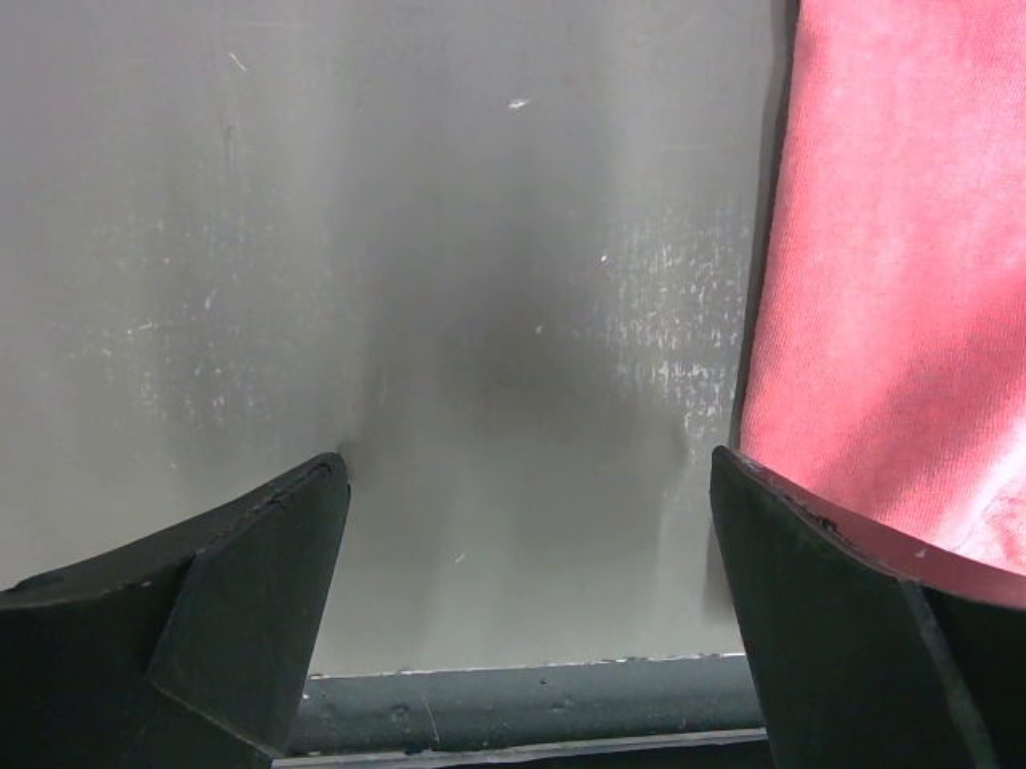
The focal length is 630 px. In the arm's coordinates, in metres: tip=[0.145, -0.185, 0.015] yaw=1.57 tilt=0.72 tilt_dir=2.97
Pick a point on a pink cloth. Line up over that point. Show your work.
Pink cloth: at (885, 404)
Going straight down, the gripper lands at: (520, 457)
Offset right in the picture ≈ 0.088 m
Offset up in the picture ≈ 0.014 m
Picture right, in the arm's axes = (cos(yaw), sin(yaw)) = (cos(1.57), sin(1.57)) = (0.001, 1.000)
Picture up, in the arm's axes = (-sin(yaw), cos(yaw)) = (-1.000, 0.001)
Move = offset right × picture right + offset up × picture up = 0.088 × (0.001, 1.000) + 0.014 × (-1.000, 0.001) = (-0.014, 0.088) m
Goal = tip + move = (0.145, -0.185) + (-0.014, 0.088) = (0.131, -0.097) m
Length of the move = √((-0.014)² + 0.088²) = 0.089 m
Lined up before moving (within 0.02 m)? 0.089 ≥ 0.02, so no
